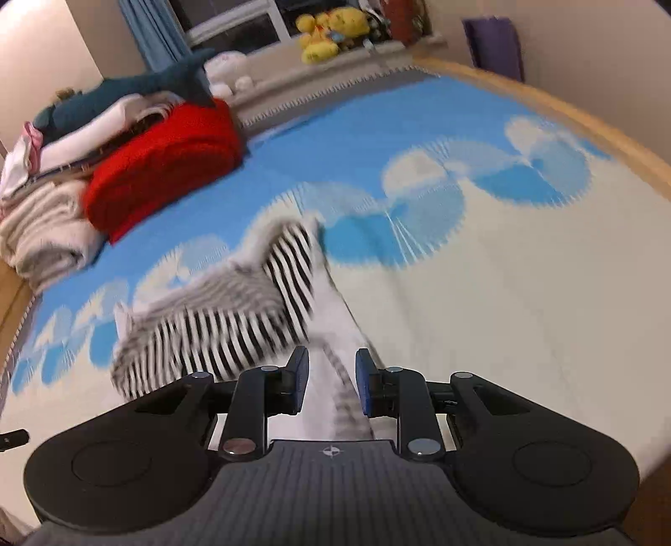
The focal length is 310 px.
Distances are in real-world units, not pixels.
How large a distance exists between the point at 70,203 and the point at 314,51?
3.756 ft

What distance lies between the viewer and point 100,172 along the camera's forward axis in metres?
0.774

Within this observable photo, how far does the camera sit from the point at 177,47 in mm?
1295

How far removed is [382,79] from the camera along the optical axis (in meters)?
1.102

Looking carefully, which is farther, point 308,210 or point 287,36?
point 287,36

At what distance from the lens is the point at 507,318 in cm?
32.1

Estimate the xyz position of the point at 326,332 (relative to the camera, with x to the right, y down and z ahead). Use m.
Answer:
(-0.009, 0.060, 0.376)

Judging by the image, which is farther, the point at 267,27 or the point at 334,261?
the point at 267,27

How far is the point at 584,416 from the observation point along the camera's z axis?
0.711 ft

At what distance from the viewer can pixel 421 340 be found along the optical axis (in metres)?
0.344

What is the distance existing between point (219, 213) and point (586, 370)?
2.588 ft

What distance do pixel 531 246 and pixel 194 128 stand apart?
3.014 feet

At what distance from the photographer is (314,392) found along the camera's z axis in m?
0.328

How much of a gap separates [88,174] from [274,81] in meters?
0.853

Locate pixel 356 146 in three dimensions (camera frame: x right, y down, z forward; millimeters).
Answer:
(55, -337, 723)

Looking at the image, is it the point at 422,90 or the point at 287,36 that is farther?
the point at 287,36

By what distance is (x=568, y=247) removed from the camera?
0.345 metres
